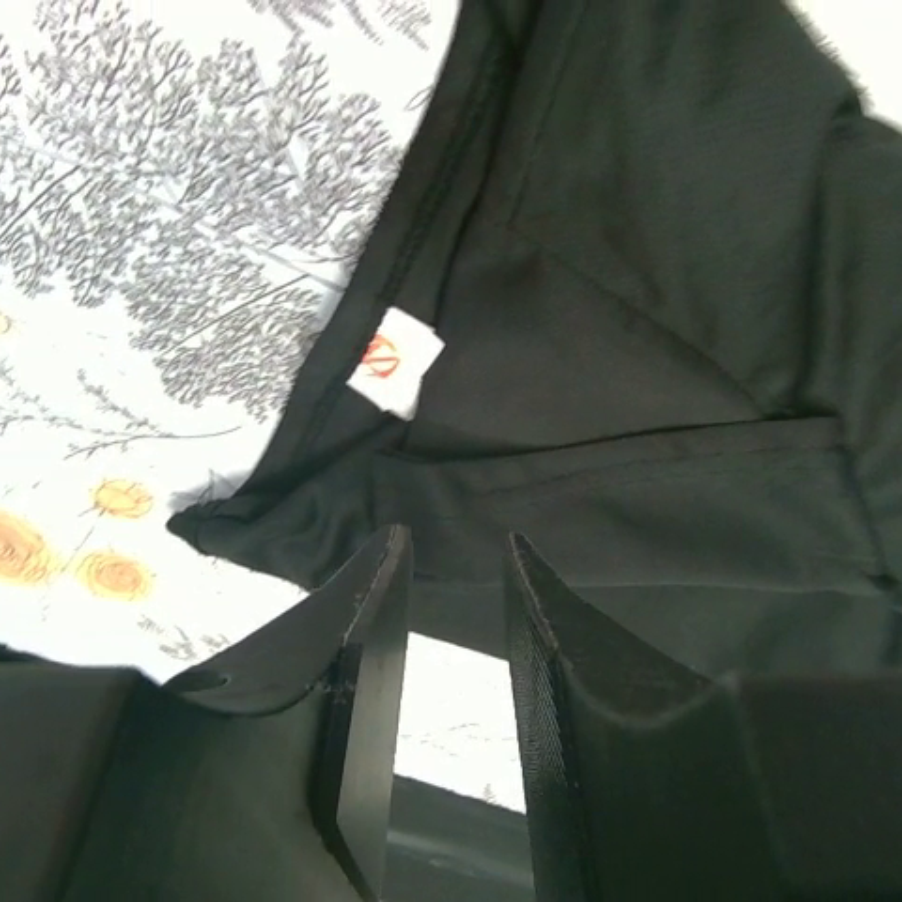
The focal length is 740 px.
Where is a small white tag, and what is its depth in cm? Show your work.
Location: (403, 352)
Endpoints: (369, 347), (423, 377)
Span in pixels = √((423 - 369)² + (377 - 347)²) = 62 px
Physical span ≈ 1.8 cm
Depth = focal length · physical span / span in pixels = 740 · 1.8 / 62 = 21.5 cm
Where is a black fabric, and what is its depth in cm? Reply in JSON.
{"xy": [754, 371], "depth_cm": 20.8}
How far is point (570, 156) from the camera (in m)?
0.176
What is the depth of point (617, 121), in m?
0.171
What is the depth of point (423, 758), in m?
0.333
